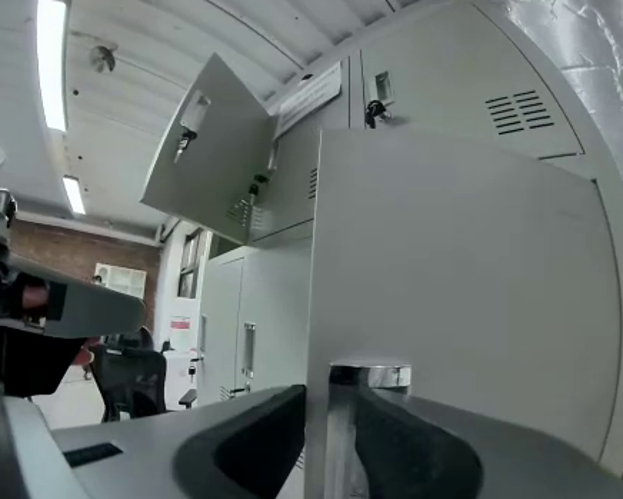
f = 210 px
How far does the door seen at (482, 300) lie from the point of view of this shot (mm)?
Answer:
99 millimeters.
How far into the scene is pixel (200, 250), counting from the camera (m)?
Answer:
3.195 meters.
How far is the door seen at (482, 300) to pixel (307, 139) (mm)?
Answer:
437 millimeters.
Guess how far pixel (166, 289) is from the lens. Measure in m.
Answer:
3.471 meters.
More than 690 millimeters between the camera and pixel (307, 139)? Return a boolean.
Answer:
False
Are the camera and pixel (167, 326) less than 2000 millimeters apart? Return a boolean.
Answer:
False
